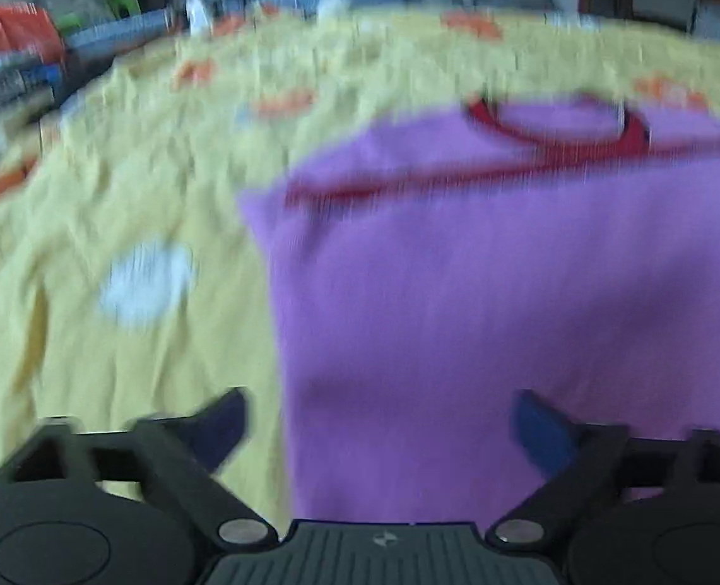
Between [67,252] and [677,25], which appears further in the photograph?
[677,25]

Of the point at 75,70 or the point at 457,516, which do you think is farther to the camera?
the point at 75,70

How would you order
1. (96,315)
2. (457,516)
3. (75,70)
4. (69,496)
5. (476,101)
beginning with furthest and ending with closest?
(75,70)
(476,101)
(96,315)
(457,516)
(69,496)

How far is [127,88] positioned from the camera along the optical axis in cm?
50.5

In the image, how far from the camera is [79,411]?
7.94 inches

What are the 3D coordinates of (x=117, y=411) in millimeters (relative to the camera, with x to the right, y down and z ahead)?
(-118, 58, 202)

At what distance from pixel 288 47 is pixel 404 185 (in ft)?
1.32

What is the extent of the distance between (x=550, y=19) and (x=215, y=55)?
544mm

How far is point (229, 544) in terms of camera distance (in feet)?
0.19

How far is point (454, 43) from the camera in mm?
544

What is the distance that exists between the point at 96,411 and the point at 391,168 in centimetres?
23.5

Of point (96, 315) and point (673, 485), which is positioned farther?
point (96, 315)

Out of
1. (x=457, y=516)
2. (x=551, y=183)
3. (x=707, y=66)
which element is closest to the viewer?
(x=457, y=516)

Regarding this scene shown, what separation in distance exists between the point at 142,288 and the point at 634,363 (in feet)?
0.88

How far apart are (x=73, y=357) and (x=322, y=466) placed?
0.16 meters

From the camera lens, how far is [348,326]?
214mm

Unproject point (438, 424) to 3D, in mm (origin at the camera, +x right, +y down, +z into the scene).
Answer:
(31, 53, 181)

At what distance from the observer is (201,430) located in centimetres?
11.1

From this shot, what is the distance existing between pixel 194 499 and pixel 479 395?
5.63 inches

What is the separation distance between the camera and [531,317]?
21.3cm

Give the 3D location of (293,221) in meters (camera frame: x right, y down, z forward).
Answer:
(-0.040, -0.042, 0.274)

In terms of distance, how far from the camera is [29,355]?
0.22m

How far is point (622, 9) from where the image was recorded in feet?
10.07
